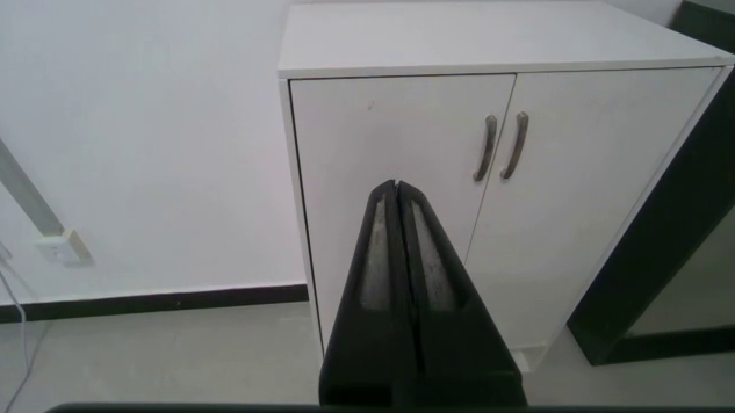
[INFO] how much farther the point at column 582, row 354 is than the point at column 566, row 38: 57 cm
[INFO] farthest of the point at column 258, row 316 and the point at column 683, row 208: the point at column 258, row 316
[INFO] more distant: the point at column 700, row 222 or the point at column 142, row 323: the point at column 142, row 323
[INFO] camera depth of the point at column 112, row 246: 98 cm
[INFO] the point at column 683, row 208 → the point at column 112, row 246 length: 132 cm
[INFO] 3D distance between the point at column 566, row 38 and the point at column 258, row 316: 103 cm
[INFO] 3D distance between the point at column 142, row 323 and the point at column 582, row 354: 130 cm
